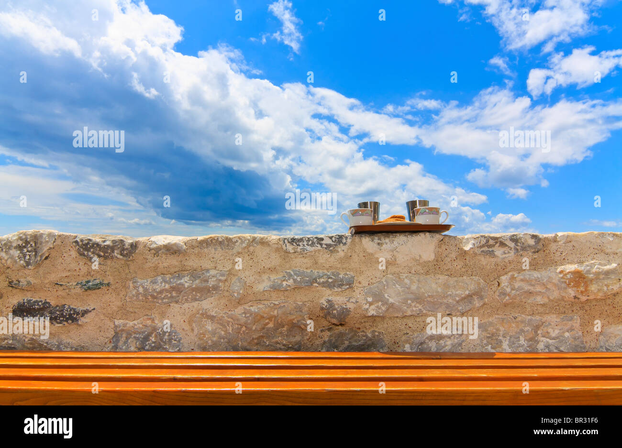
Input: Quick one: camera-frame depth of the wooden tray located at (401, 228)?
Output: Approximately 127.7 cm.
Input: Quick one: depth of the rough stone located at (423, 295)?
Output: Approximately 126.0 cm.
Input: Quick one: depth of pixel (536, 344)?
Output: Approximately 126.9 cm.
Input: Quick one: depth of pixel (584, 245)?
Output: Approximately 126.9 cm.
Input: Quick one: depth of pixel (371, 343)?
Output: Approximately 126.8 cm.
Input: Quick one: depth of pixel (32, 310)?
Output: Approximately 127.5 cm.
